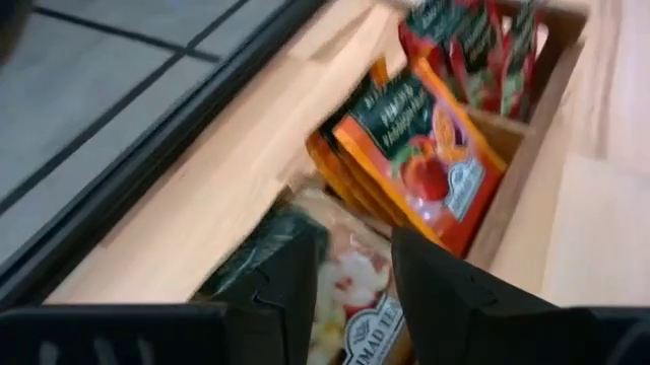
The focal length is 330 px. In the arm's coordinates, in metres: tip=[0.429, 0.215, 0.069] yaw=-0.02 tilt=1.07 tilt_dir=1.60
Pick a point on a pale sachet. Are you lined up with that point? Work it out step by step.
Pale sachet: pixel (349, 298)
Spot straight below the gripper: (358, 264)
Gap right in the image: about -0.004 m
Gap up in the image: about -0.011 m
Image right, in the arm's axes = (cos(yaw), sin(yaw)) = (cos(-0.02), sin(-0.02)) = (1.000, -0.020)
Image up, in the arm's axes = (-sin(yaw), cos(yaw)) = (0.020, 1.000)
Move = gap right * image right + gap up * image up = -0.004 * (1.000, -0.020) + (-0.011) * (0.020, 1.000) = (-0.004, -0.011) m
New position = tip + move = (0.429, 0.215) + (-0.004, -0.011) = (0.425, 0.204) m
Length of the move = sqrt((-0.004)^2 + (-0.011)^2) = 0.012 m
Lined up (within 0.02 m)? 0.012 < 0.02, so yes
